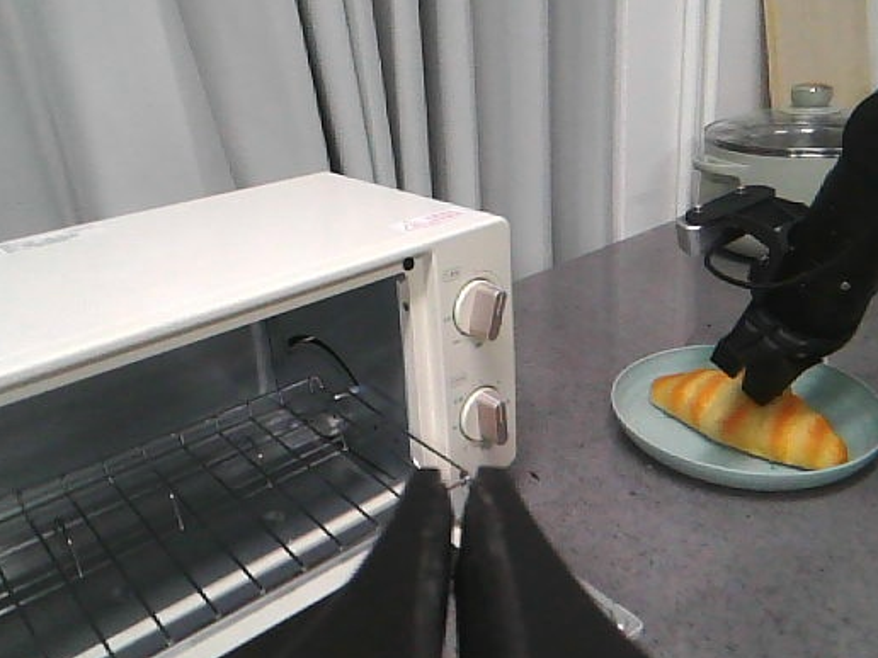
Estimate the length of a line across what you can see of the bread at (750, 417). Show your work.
True size ≈ 14.8 cm
Edges: (652, 387), (846, 447)
Size in pixels = √((846 - 652)² + (447 - 387)²) = 203 px
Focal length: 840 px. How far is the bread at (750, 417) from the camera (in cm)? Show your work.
Depth = focal length × true size / size in pixels = 840 × 14.8 / 203 = 61.2 cm
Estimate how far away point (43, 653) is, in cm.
41.1
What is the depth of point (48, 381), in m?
0.361
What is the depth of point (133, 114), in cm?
64.8
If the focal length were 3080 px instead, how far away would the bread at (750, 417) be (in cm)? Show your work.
Depth = focal length × true size / size in pixels = 3080 × 14.8 / 203 = 224.6 cm
